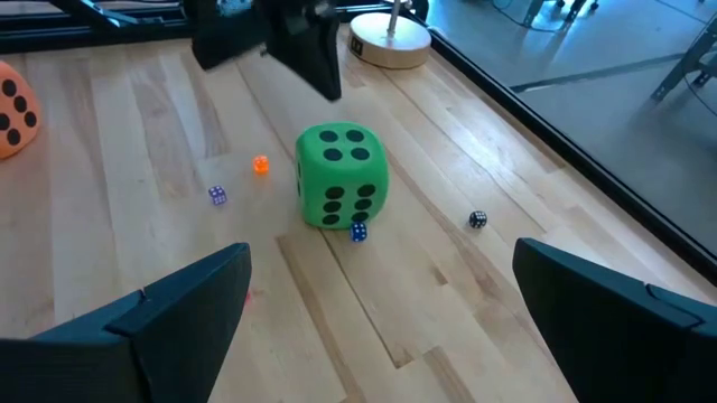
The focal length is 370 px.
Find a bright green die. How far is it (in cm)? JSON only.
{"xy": [342, 166], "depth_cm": 31.5}
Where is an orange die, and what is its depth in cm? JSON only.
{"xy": [18, 101], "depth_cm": 36.5}
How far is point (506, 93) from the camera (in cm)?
56.1
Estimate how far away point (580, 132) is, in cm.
223.9
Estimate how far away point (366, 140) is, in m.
0.34
